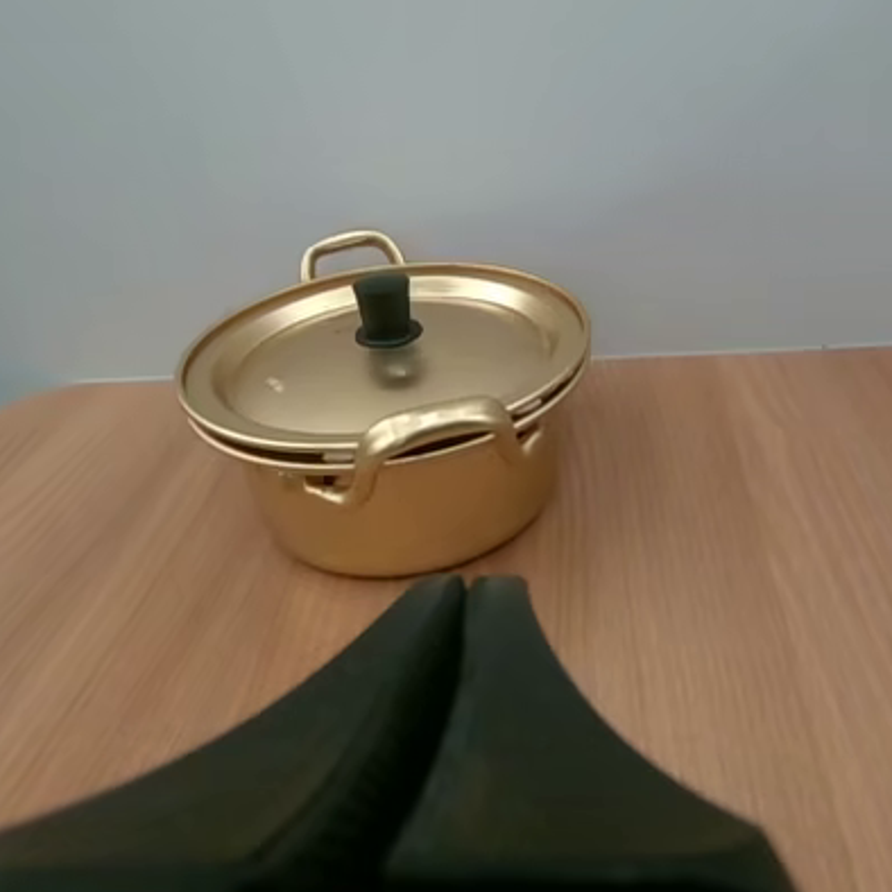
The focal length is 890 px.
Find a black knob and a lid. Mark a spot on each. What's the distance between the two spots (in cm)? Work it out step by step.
Black knob: pixel (386, 324), depth ≈ 36.3 cm
Lid: pixel (331, 356), depth ≈ 35.9 cm
Gap across the image ≈ 2.5 cm
Depth gap = 36.3 - 35.9 = 0.4 cm
Total distance = sqrt(gap across the image^2 + depth gap^2) = sqrt(2.5^2 + 0.4^2) = 2.5 cm
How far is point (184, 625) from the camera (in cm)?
33.3
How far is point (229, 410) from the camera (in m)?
0.323
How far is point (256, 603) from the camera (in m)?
0.342
